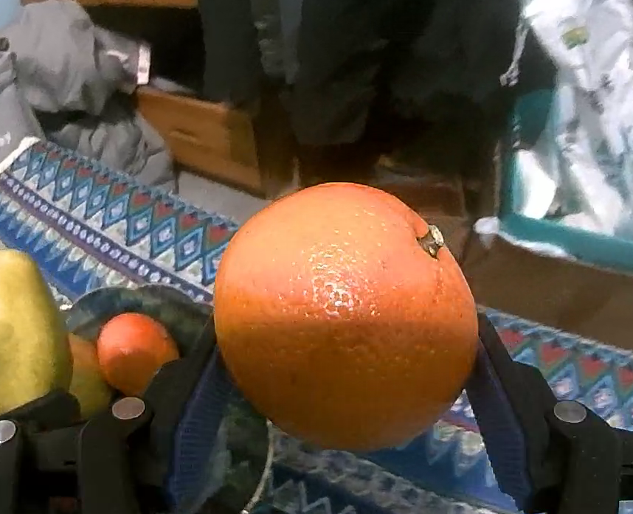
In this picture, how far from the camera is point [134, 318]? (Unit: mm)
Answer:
Point [134, 318] sits about 326 mm away.
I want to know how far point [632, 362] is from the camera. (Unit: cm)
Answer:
Its depth is about 29.7 cm.
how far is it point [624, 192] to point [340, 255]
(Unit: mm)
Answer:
~537 mm
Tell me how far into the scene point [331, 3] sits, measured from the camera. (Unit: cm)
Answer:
45.4 cm, roughly.
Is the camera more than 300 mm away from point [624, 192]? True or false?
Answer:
True.
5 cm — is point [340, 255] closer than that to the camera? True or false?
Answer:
False.
